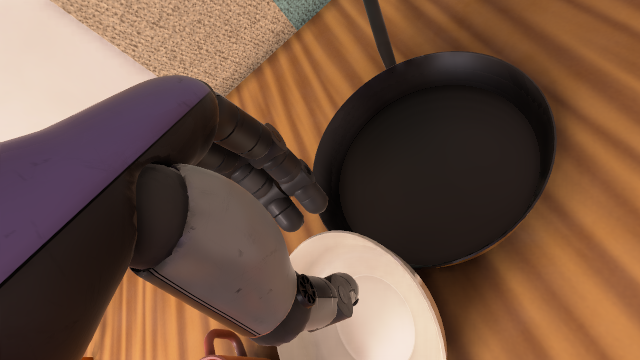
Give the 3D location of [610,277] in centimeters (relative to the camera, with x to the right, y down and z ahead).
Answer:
(23.8, 8.0, 28.1)

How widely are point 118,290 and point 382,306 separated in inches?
21.78

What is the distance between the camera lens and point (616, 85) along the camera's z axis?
33.6cm

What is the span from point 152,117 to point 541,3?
0.477 meters

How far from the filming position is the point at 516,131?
0.366 meters

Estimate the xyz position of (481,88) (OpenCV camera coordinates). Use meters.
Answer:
(0.192, -0.109, 0.409)

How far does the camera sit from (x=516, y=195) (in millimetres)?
340

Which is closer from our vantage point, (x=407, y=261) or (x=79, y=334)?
(x=79, y=334)

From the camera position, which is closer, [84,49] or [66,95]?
[84,49]

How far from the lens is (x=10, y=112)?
2.063ft

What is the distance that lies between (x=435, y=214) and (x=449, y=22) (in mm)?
287

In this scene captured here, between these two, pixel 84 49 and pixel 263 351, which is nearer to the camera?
pixel 263 351

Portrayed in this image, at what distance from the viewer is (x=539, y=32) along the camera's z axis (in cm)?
40.3

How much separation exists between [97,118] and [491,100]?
0.396m

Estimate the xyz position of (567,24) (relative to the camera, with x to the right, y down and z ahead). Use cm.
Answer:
(28.0, -17.6, 38.9)

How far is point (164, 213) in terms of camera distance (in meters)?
0.117

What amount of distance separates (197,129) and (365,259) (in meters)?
0.233

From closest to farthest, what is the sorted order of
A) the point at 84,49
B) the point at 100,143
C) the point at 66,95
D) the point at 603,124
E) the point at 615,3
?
the point at 100,143 → the point at 603,124 → the point at 615,3 → the point at 84,49 → the point at 66,95

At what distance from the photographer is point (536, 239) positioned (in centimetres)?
32.0

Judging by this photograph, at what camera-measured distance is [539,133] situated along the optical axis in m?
0.341

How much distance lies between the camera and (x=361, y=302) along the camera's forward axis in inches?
13.98

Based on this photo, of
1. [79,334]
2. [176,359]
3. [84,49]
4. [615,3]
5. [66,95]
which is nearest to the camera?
[79,334]

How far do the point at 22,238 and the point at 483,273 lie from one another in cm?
34.9
